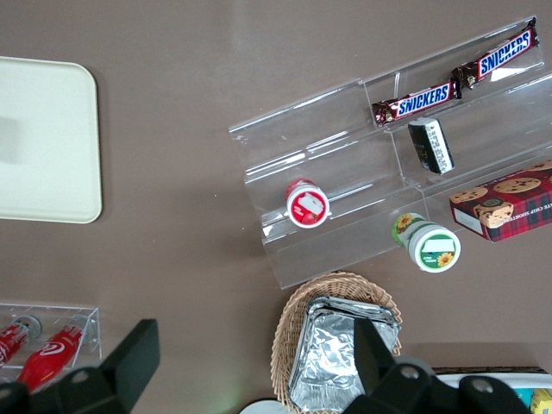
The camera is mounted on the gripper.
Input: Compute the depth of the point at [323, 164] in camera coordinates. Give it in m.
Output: 0.580 metres
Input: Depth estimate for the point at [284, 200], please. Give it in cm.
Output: 59.2 centimetres
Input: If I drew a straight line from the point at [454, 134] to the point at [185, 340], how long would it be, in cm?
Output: 60.9 centimetres
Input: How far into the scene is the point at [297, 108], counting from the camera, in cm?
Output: 55.5 centimetres
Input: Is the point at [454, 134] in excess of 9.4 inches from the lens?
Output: yes
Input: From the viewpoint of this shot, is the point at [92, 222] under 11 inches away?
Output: no
